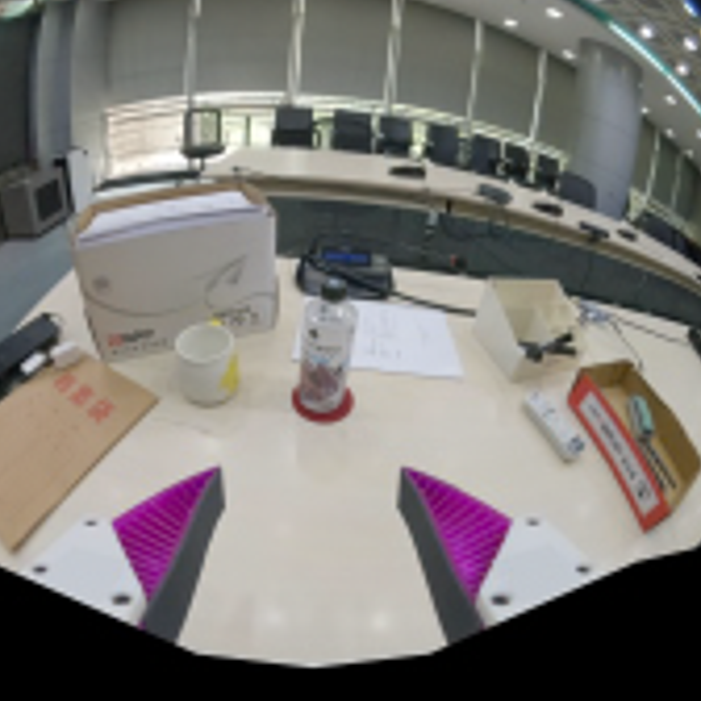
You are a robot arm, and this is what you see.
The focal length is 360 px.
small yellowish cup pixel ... (210,365)
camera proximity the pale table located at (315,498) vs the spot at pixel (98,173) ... pale table located at (315,498)
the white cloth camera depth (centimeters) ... No white cloth visible
